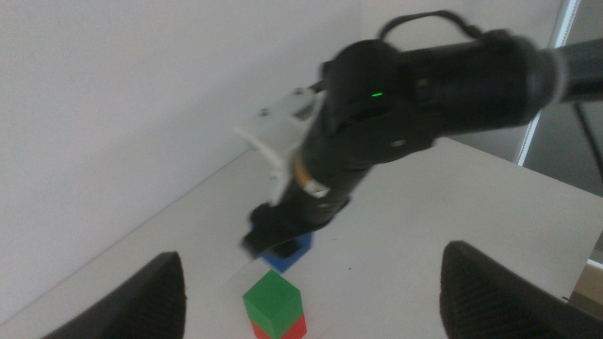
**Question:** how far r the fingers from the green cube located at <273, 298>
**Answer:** About 15.7 in.

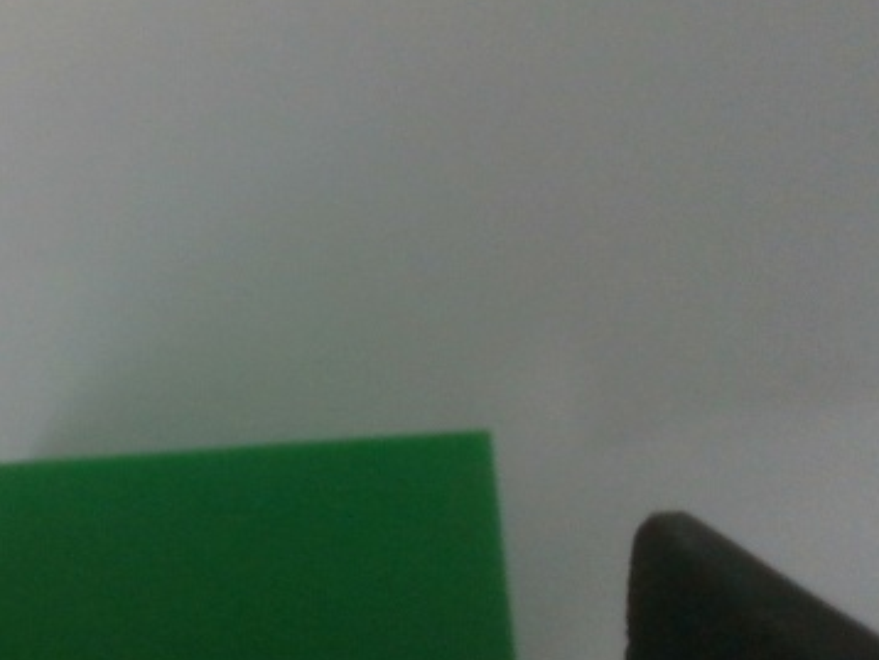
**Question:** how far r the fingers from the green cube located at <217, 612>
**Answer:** About 0.6 in.

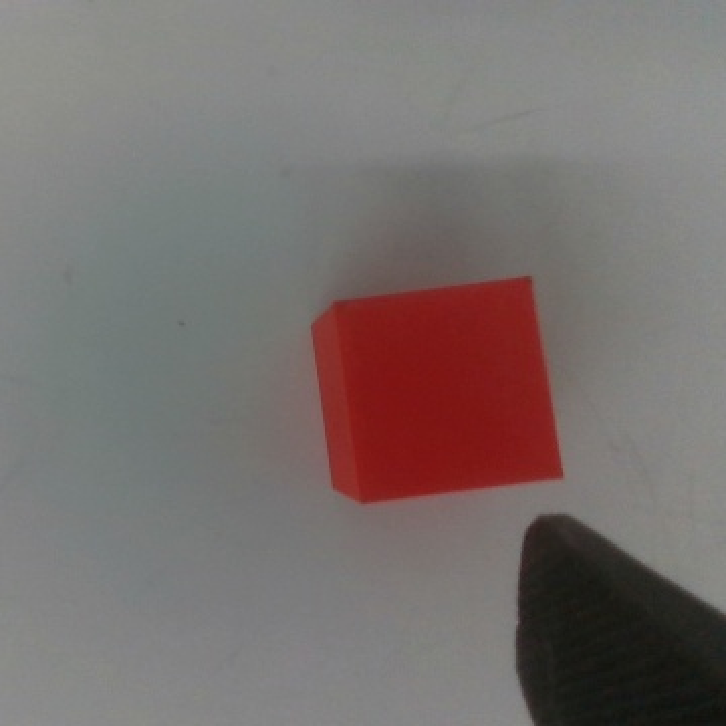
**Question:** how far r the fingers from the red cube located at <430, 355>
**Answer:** About 4.6 in.

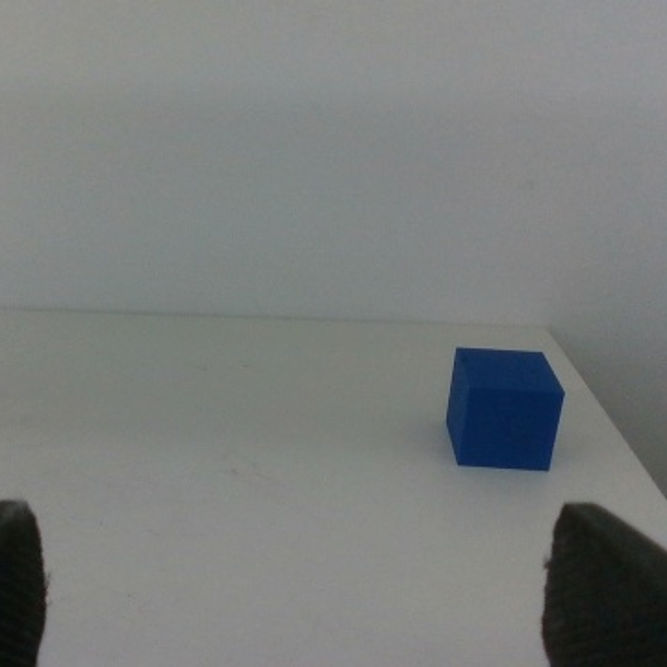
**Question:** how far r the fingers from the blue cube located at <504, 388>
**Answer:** About 14.6 in.

